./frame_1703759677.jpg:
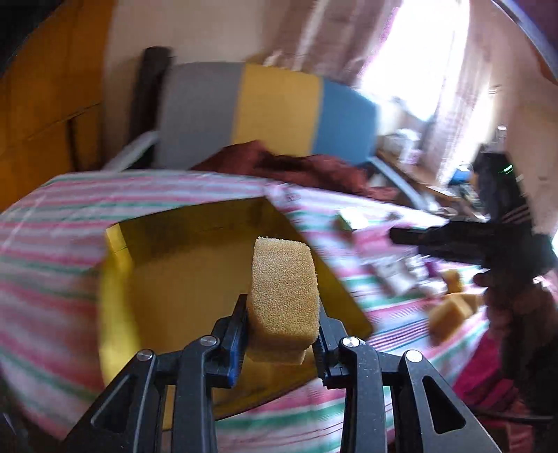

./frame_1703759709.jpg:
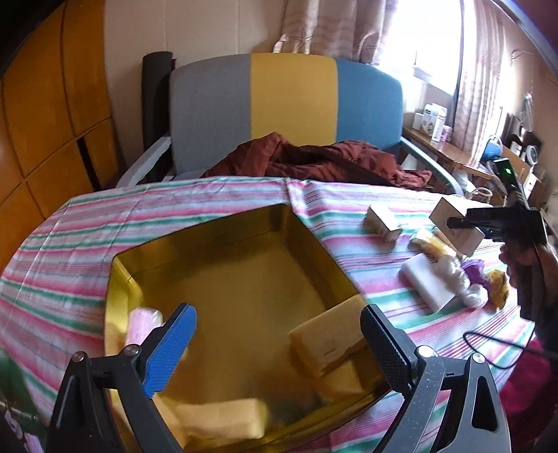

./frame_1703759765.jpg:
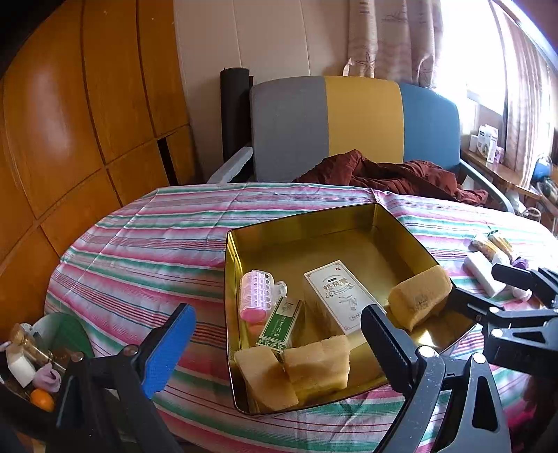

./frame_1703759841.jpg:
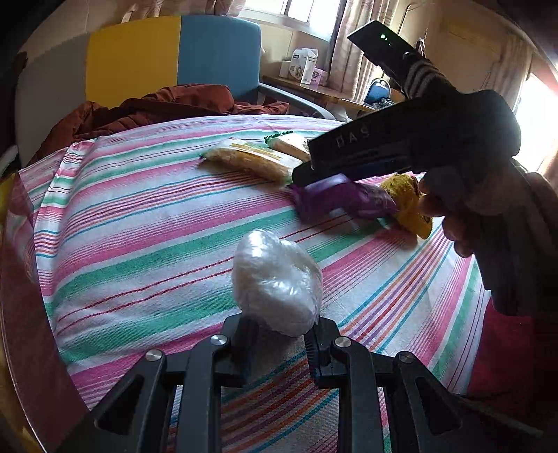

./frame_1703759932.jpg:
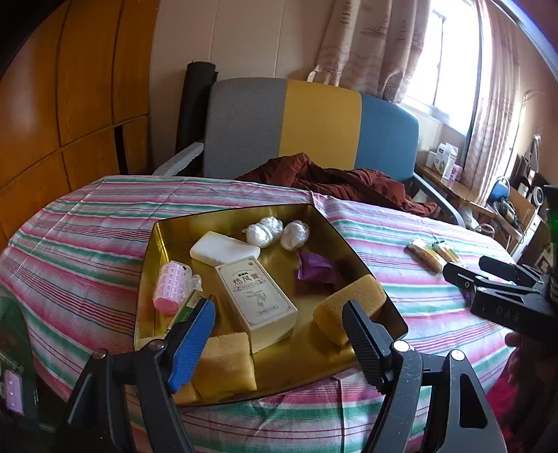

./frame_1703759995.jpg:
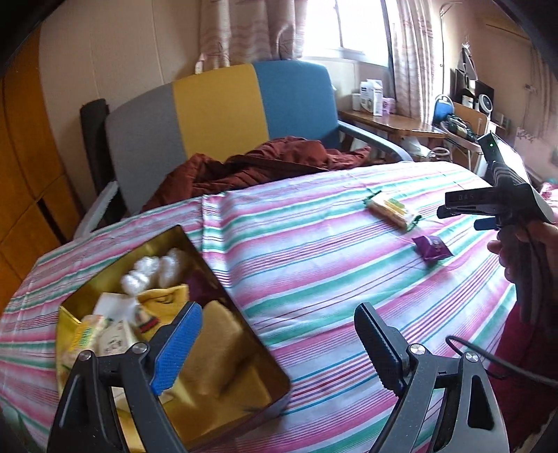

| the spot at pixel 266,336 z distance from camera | 220 mm |
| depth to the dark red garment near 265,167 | 556 mm |
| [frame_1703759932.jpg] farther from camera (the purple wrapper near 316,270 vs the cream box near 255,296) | the purple wrapper |
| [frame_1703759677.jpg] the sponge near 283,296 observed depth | 96 mm |
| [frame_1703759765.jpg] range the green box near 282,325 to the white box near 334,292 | 67 mm |
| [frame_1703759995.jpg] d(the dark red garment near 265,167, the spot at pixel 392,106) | 1289 mm |
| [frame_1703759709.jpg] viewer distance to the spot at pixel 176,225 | 360 mm |
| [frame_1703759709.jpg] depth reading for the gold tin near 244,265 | 300 mm |
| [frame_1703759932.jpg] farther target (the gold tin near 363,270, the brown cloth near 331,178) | the brown cloth |
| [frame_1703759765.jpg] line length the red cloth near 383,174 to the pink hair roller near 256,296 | 578 mm |
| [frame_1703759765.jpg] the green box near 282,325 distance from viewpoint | 221 mm |
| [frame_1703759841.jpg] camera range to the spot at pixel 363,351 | 70 mm |
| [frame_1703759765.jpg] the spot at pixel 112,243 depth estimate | 458 mm |
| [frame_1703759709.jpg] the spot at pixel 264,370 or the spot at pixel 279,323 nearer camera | the spot at pixel 264,370 |
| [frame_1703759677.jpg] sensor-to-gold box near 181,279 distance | 268 mm |
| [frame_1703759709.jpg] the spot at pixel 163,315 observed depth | 240 mm |
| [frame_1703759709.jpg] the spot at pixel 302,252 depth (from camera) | 307 mm |
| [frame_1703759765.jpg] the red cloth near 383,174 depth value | 601 mm |
